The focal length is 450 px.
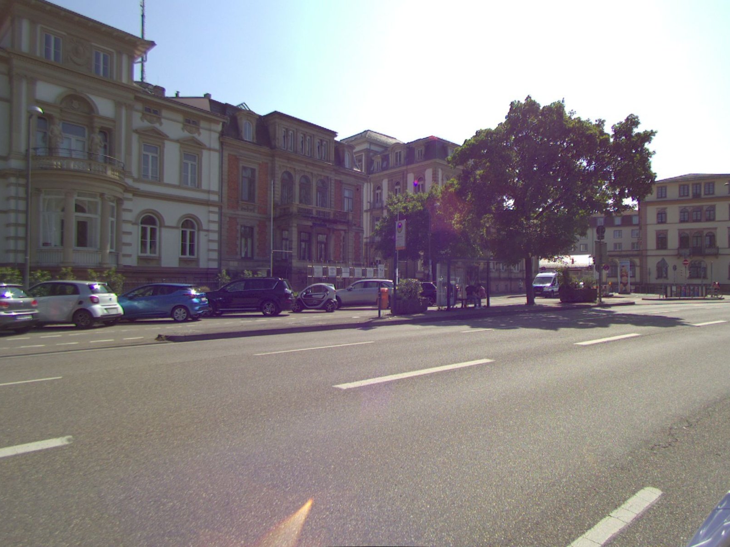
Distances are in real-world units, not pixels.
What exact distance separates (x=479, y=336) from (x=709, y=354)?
4.58 m

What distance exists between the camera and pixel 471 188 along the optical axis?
2269cm

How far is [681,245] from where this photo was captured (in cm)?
6476

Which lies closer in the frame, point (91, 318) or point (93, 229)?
point (91, 318)

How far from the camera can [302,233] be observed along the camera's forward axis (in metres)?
36.6

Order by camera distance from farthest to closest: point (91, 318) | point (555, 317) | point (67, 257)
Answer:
point (67, 257) > point (555, 317) > point (91, 318)

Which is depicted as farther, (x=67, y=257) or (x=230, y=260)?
(x=230, y=260)

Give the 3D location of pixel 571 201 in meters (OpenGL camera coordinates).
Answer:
(10.77, 3.62, -23.18)

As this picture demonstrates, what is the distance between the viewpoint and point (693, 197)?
63.7 m

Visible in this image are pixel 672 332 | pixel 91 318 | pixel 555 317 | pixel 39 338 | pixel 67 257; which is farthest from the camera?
pixel 67 257

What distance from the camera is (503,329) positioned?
1277 cm

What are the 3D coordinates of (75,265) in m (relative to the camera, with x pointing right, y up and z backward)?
(-14.27, 0.40, -22.78)

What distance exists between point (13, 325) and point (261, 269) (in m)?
17.4

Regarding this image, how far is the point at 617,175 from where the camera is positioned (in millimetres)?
20308

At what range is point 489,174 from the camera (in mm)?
21262

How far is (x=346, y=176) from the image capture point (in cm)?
4033

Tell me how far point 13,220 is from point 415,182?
41753 mm

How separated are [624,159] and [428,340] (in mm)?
15876

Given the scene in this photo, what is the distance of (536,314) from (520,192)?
21.3 ft

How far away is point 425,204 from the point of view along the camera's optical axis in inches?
1675

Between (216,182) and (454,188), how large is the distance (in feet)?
54.4

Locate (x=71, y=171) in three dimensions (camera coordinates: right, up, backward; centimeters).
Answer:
(-1422, 479, -2241)

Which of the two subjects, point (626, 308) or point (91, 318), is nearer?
point (91, 318)
